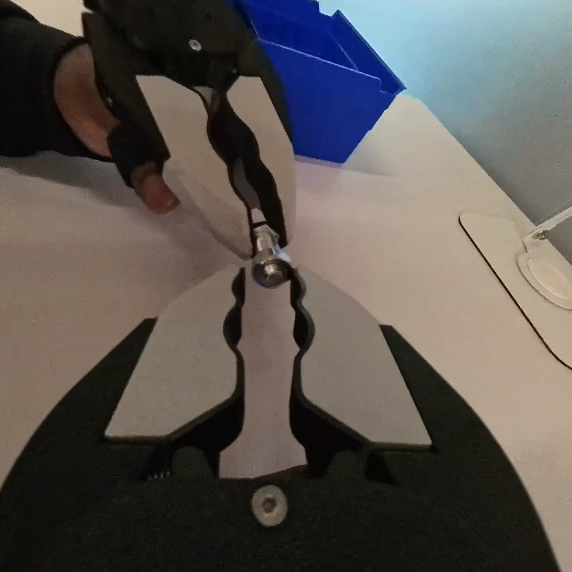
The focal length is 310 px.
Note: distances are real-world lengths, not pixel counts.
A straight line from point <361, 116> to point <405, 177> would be 137 millimeters long.
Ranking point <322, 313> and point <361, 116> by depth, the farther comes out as point <361, 116>.
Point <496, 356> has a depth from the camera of 297 millimeters.
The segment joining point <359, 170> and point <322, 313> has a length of 360 millimeters.
